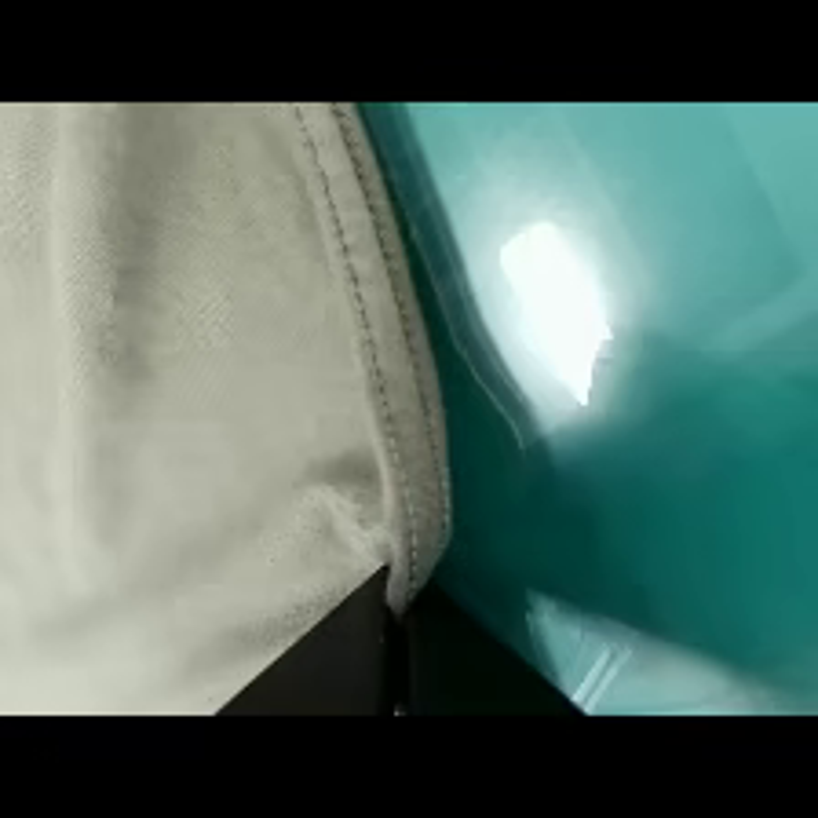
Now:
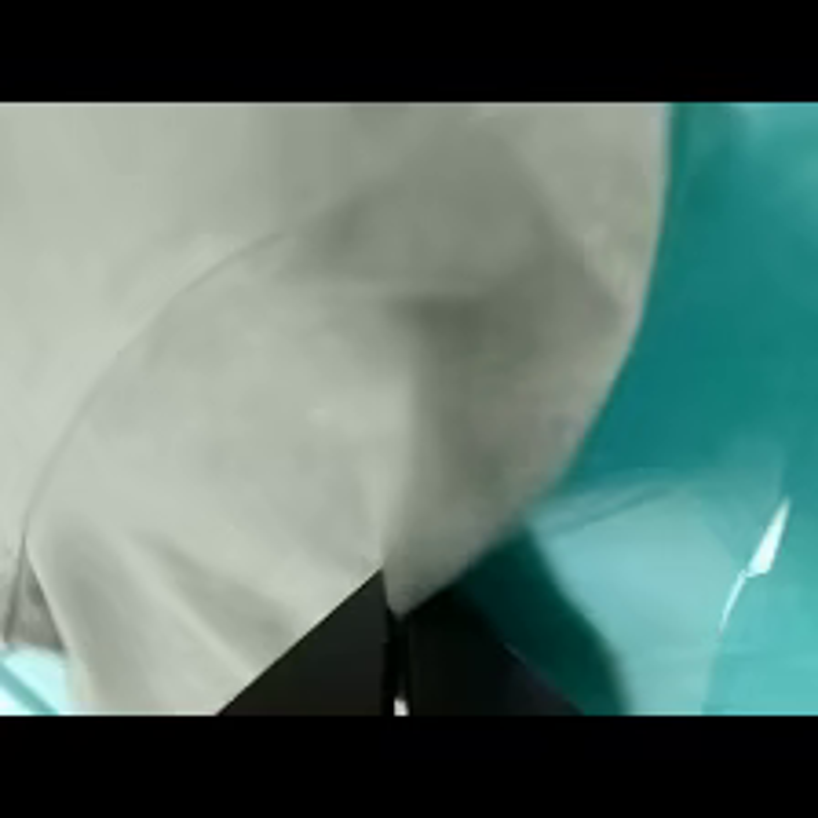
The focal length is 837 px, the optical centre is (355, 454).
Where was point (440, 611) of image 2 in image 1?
on the gripper
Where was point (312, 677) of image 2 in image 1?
on the gripper
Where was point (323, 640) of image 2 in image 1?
on the gripper
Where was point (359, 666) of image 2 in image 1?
on the gripper
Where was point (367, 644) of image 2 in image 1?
on the gripper
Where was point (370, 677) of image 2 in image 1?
on the gripper
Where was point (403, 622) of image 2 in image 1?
on the gripper
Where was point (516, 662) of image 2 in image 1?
on the gripper
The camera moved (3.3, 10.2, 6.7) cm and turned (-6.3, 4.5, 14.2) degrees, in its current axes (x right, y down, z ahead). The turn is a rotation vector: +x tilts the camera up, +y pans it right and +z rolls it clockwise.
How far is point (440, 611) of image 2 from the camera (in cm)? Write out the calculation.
Match in image 1: it moves with the camera, so can't triangulate
Depth ≈ 14.0 cm
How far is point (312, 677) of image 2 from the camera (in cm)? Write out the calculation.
Match in image 1: it moves with the camera, so can't triangulate
Depth ≈ 11.5 cm
